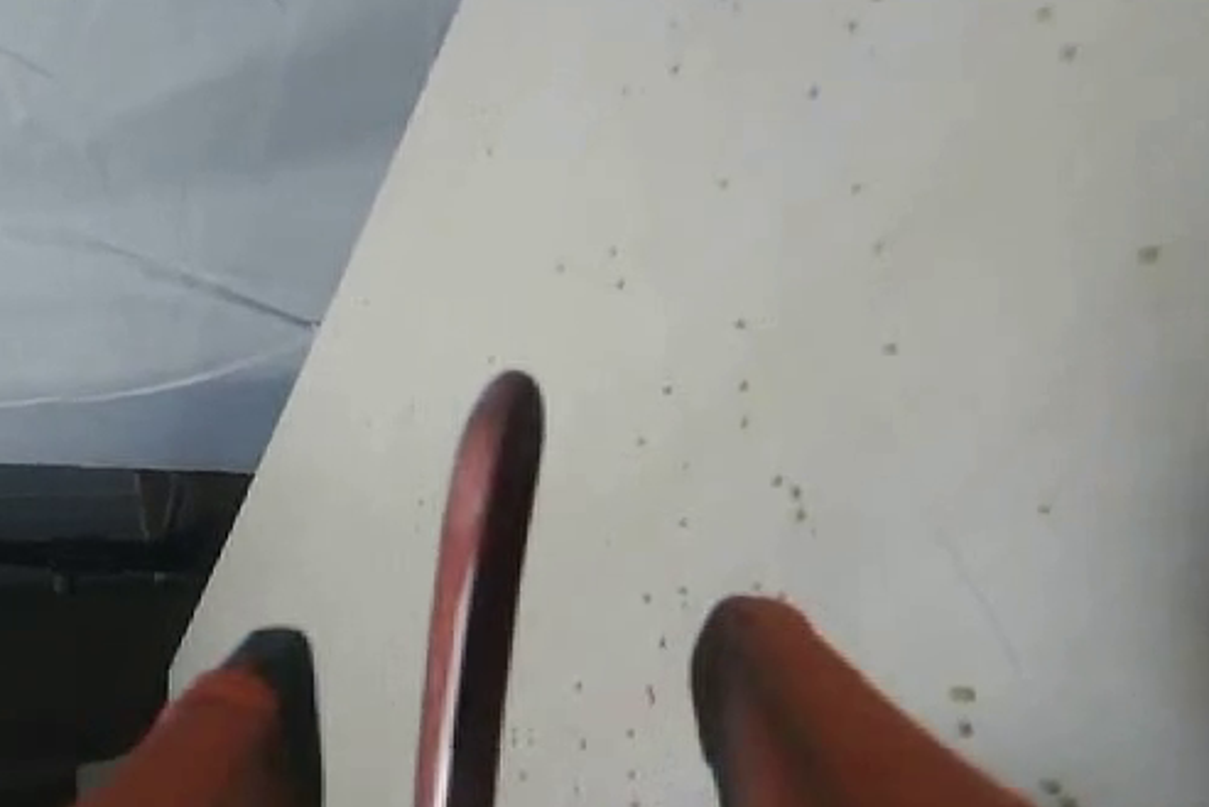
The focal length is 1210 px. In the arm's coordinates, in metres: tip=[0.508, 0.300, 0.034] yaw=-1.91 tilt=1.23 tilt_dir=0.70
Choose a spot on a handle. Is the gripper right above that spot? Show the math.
Handle: at (479, 585)
Going straight down, the gripper lands at: (964, 705)
Error right in the picture ~ 0.022 m, after correcting for the viewing angle (in raw pixels, the point is left of the landing spot)
Error up in the picture ~ 0.014 m
Picture right, in the arm's axes = (cos(yaw), sin(yaw)) = (cos(-1.91), sin(-1.91)) = (-0.333, -0.943)
Picture up, in the arm's axes = (-sin(yaw), cos(yaw)) = (0.943, -0.333)
Move = error right * picture right + error up * picture up = 0.022 * (-0.333, -0.943) + 0.014 * (0.943, -0.333) = (0.006, -0.025) m
Goal = tip + move = (0.508, 0.300) + (0.006, -0.025) = (0.514, 0.275) m
Distance to move = sqrt(0.006**2 + (-0.025)**2) = 0.026 m
Lined up (within 0.02 m)? 0.026 >= 0.02, so no
